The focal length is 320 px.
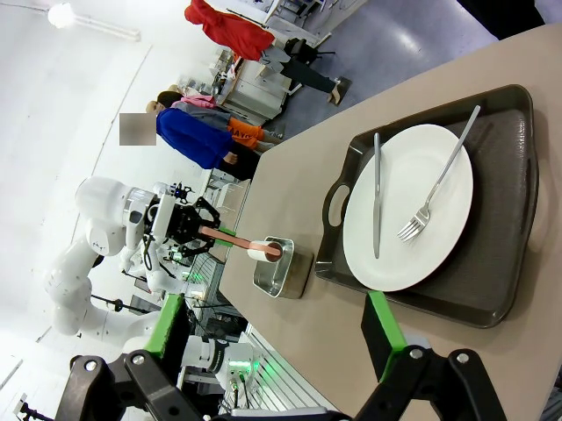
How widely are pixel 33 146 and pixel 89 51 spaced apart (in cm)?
168.2

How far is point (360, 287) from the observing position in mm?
484

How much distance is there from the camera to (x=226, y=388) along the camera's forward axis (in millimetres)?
1028

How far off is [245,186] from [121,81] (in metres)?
3.384

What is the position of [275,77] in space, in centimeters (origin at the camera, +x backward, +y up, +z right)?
(-384.0, 177.6, -8.5)

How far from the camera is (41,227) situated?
3.751 meters

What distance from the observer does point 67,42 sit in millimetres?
3673

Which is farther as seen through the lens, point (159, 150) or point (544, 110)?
point (159, 150)

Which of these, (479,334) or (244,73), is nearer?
(479,334)

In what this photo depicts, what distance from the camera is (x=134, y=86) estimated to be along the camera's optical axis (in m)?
4.213

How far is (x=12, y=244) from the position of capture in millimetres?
3545

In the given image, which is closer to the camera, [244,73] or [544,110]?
[544,110]

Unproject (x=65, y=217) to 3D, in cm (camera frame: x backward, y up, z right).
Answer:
(-390.7, -1.9, -315.4)

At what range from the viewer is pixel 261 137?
3.384m

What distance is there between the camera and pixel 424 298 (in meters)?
0.372

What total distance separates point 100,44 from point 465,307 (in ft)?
17.951

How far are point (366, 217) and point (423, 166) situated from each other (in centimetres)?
13.4
